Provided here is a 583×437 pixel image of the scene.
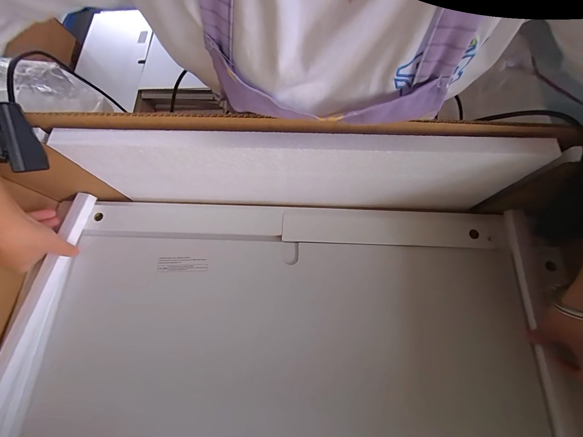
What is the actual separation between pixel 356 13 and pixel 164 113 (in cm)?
22.5

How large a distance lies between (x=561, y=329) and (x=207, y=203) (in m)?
0.520

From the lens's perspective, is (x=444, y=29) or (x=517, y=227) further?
(x=517, y=227)

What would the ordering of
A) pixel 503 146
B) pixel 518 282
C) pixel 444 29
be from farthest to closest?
pixel 518 282 → pixel 503 146 → pixel 444 29

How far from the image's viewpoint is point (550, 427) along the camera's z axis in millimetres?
310

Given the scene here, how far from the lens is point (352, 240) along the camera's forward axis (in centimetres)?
38.5

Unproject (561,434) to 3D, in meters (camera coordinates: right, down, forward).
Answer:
(0.329, 0.264, 0.303)

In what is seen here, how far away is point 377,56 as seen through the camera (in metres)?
0.191

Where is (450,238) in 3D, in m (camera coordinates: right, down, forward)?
(0.249, 0.032, 0.390)

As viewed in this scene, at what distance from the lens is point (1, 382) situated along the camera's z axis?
12.54 inches

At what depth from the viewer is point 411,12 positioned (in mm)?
165

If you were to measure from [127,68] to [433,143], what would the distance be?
1481mm

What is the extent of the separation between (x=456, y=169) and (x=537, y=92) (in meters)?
1.950

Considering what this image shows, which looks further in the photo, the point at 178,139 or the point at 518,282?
the point at 518,282

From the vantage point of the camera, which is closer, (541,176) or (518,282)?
(541,176)

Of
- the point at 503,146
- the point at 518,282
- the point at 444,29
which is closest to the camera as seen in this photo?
the point at 444,29

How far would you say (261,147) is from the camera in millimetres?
278

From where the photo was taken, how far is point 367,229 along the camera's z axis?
393 millimetres

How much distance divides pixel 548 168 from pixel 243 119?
0.354m

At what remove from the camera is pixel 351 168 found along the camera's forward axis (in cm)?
31.4

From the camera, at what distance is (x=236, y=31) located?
0.183 m

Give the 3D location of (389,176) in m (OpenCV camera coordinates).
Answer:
(0.131, -0.055, 0.331)

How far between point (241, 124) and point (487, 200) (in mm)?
379
